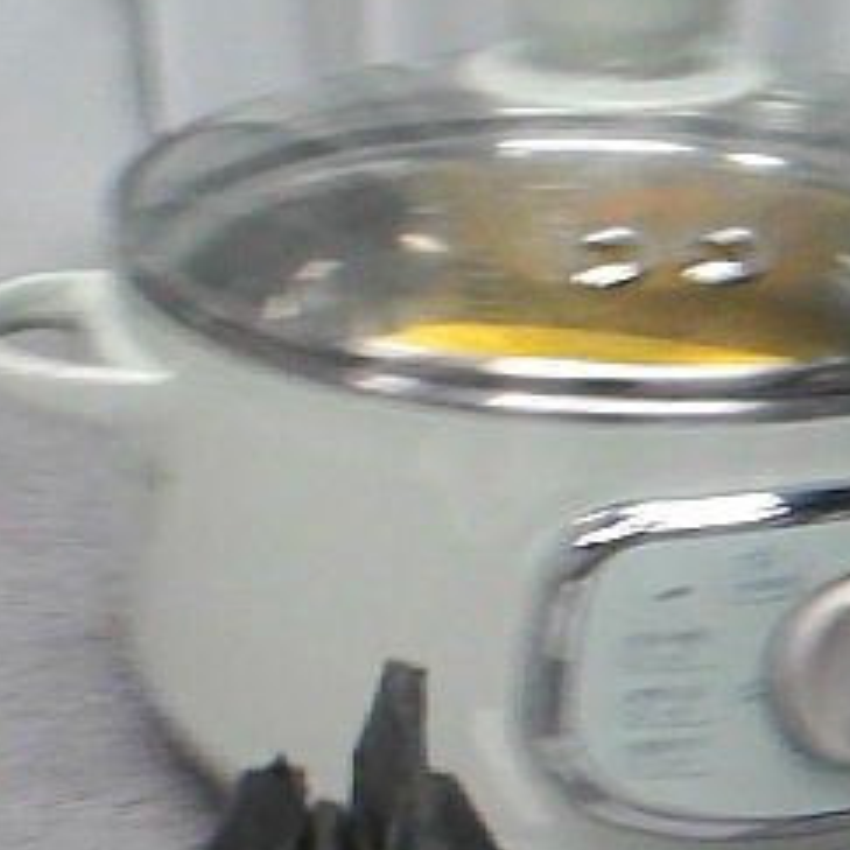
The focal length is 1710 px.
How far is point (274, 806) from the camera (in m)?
0.12
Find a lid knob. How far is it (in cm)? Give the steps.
Position in the image: (617, 1)
Opposite edges: (519, 3), (722, 3)
Span in pixels = 722 − 519 = 203 px
Actual span ≈ 4.5 cm
Depth = focal length × actual span / span in pixels = 1710 × 4.5 / 203 = 37.9 cm
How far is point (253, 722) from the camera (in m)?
0.37
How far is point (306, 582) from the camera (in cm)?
34.4
